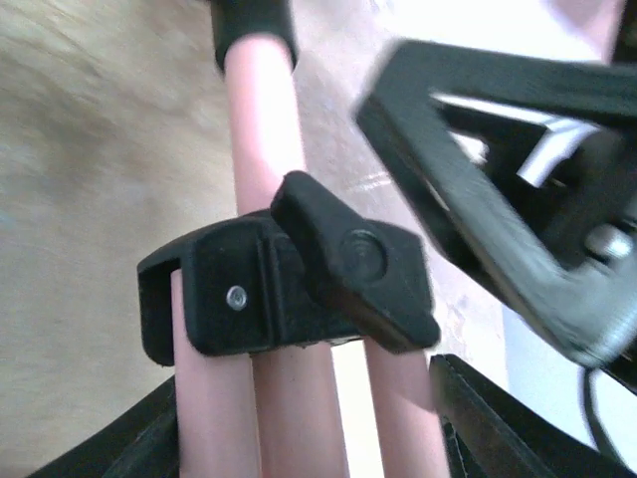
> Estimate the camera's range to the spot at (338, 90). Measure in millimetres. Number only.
286
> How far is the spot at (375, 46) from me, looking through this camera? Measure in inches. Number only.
14.1
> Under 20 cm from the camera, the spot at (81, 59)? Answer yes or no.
Yes
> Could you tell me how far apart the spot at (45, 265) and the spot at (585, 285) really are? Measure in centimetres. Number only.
14.4
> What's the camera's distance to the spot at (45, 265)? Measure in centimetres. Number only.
11.7
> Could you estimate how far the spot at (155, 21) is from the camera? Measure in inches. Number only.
6.6
